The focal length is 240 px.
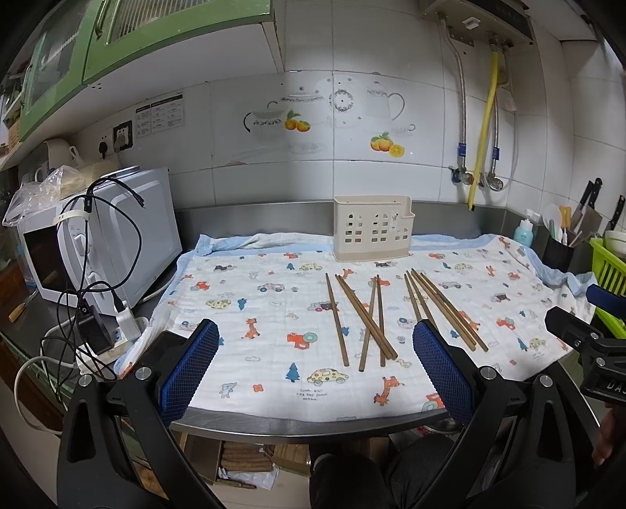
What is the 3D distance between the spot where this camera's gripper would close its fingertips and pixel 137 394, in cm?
9.8

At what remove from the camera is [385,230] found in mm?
539

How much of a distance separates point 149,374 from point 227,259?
54.5 centimetres

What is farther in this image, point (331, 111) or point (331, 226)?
point (331, 226)

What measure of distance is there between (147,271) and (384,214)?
54.4 centimetres

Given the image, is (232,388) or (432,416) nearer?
(432,416)

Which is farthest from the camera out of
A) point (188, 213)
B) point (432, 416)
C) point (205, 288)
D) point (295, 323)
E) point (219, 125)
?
point (188, 213)

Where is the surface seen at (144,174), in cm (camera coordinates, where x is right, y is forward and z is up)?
(-37.5, 40.9, 17.1)

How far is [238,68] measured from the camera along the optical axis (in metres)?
0.417

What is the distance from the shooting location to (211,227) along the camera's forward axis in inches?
24.93

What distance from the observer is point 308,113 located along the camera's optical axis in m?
0.546

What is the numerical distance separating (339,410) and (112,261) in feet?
1.434

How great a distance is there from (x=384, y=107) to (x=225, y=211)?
51.7 cm

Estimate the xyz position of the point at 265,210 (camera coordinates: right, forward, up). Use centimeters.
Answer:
(-13.4, 62.4, 11.3)

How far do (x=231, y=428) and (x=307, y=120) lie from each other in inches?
25.45

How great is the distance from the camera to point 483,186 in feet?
2.124

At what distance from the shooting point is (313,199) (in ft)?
2.119

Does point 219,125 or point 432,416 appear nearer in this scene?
point 432,416

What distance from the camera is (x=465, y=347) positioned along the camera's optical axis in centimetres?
30.6

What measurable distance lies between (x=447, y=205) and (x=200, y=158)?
2.400 ft

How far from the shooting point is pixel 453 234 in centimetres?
69.4

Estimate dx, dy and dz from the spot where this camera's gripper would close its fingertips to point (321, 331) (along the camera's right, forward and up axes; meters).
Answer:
(0.009, 0.233, -0.087)

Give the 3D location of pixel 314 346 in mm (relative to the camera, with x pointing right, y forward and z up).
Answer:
(-2, 335, -136)

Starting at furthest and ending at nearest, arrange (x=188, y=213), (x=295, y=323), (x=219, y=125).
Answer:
(x=188, y=213), (x=219, y=125), (x=295, y=323)

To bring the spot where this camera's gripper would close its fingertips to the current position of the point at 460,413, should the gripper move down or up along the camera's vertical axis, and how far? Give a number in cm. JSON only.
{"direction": "down", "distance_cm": 2.1}

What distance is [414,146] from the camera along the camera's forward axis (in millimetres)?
594

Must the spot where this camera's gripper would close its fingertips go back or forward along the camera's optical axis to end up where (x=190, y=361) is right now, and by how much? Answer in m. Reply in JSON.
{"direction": "back", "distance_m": 0.054}
